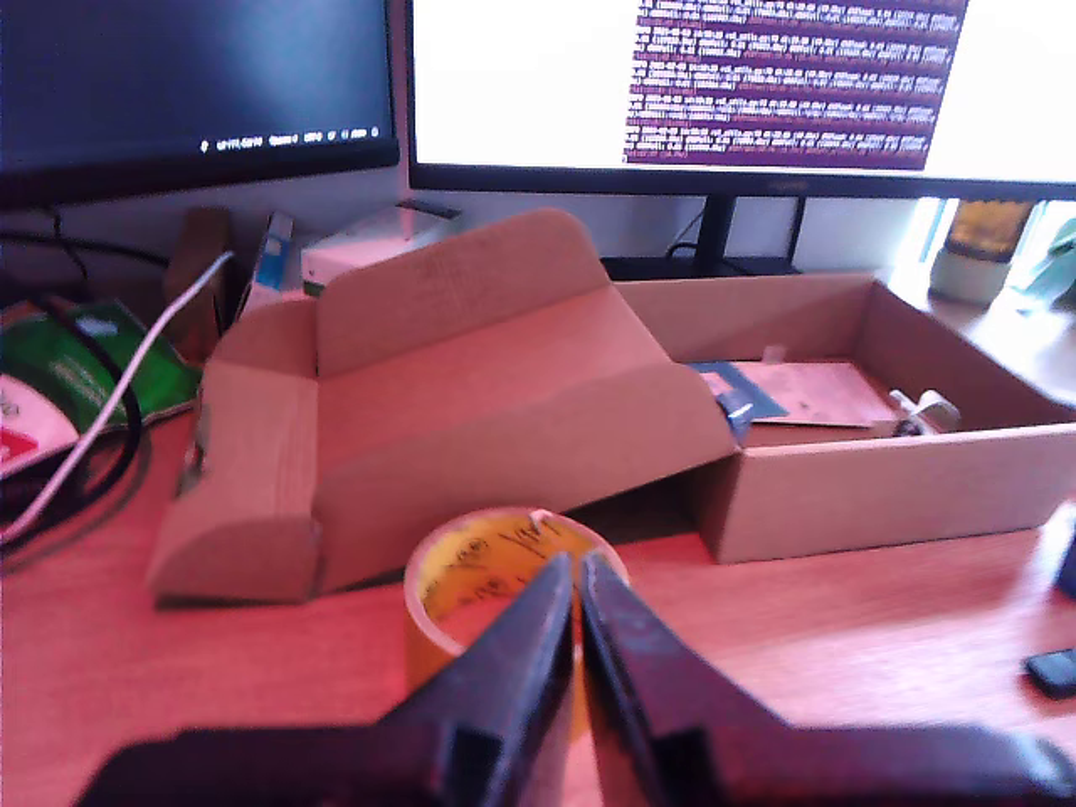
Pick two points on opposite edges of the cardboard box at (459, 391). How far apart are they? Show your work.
Real size ≈ 25.5 cm
Edges: (182, 486), (643, 328)
Apparent size = sqrt((643 - 182)^2 + (486 - 328)^2) = 487 px
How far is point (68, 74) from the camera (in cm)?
35.0
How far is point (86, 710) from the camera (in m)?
0.283
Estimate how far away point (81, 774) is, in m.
0.262
